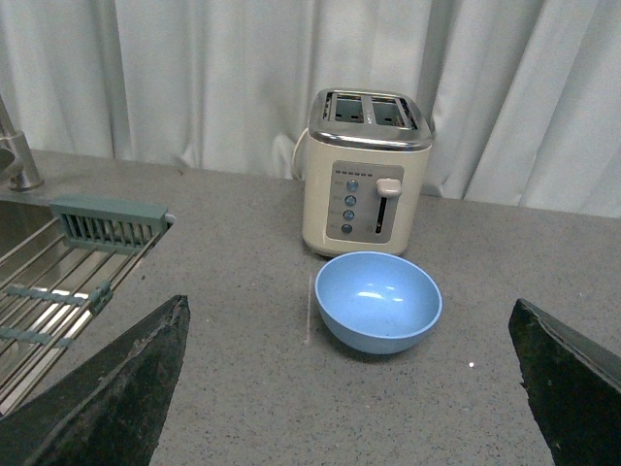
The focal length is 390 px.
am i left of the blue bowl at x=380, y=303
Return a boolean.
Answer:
True
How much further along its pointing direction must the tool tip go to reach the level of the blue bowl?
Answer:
Roughly 28.6 centimeters
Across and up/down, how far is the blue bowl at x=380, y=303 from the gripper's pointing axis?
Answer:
Right 7.5 centimeters, down 23.3 centimeters
